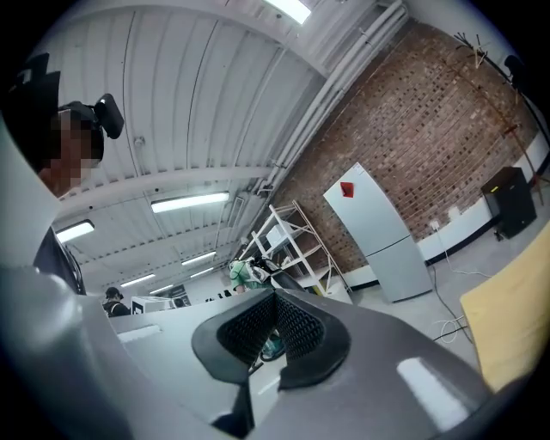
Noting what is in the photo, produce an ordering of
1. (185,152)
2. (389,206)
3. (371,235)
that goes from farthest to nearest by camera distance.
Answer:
(185,152) > (371,235) > (389,206)

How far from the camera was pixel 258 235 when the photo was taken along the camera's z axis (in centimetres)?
270.1

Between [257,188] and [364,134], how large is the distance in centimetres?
216.9

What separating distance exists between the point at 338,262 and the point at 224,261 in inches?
206.94

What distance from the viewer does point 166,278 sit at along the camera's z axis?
452.1 centimetres

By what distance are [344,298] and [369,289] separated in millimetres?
546

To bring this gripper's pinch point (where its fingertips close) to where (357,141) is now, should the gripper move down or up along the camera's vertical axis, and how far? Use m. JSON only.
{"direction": "up", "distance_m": 1.197}

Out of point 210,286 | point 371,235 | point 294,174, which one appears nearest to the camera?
point 371,235

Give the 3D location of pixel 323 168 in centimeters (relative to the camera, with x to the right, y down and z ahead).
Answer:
(79.9, -89.9, 197.2)

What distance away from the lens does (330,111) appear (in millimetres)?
1516

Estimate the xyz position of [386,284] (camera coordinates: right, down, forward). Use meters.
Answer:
(1.200, 0.661, 1.071)

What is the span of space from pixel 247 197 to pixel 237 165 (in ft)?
2.529

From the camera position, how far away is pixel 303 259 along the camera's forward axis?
6.214ft

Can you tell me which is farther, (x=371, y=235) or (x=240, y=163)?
(x=240, y=163)

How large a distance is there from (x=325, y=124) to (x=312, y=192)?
1.168 m

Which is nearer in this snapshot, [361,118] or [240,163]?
[361,118]

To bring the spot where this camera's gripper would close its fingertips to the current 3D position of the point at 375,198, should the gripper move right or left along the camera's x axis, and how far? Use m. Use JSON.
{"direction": "right", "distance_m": 0.951}

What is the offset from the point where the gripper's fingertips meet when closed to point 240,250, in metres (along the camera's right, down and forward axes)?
(-1.524, 1.137, 5.469)

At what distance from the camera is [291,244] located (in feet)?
9.771

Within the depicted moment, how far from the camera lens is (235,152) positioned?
1.906m

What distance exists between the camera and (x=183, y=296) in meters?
4.600

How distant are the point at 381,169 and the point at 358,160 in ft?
1.097

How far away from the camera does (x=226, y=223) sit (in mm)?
3732

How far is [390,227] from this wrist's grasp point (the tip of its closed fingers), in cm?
139.4

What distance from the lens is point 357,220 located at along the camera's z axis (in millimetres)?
1216

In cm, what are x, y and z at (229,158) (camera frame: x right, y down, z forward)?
(-75.7, -107.5, 195.4)
